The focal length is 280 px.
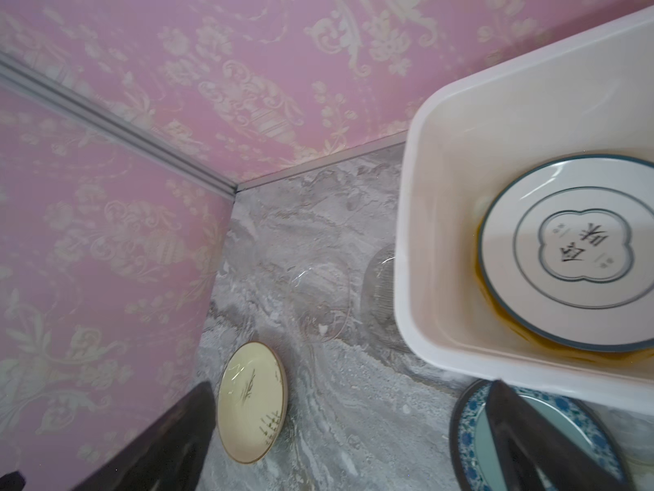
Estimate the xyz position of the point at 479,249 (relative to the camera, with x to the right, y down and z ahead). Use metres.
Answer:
(0.174, 0.004, 0.301)

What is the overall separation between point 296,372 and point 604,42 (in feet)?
1.736

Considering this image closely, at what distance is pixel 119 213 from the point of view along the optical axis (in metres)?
0.661

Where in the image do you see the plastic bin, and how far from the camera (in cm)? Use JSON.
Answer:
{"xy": [421, 213], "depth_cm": 24.5}

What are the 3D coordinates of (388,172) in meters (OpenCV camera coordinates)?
(0.113, -0.124, 0.486)

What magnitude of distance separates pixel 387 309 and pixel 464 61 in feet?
1.146

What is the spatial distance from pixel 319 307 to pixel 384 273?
13.8cm

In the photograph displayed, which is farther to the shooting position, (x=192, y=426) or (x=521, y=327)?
(x=521, y=327)

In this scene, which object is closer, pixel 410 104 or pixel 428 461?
pixel 428 461

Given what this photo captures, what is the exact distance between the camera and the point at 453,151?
0.283 metres

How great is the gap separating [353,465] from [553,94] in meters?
0.466

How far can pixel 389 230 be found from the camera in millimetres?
452

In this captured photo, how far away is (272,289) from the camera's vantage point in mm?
596

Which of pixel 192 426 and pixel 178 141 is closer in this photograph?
pixel 192 426

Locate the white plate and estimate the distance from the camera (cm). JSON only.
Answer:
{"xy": [604, 251], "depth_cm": 24.0}

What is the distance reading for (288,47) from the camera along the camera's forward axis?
0.400 meters

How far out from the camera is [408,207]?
0.773ft

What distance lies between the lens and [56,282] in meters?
0.581

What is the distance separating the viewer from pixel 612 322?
225 millimetres
